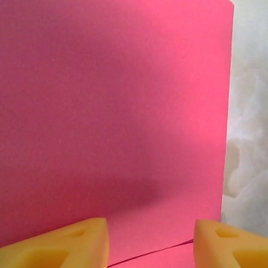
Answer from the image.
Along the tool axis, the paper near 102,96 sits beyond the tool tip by 0.5 inches.
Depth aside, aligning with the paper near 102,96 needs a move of 0.6 inches to the left and 1.7 inches up.
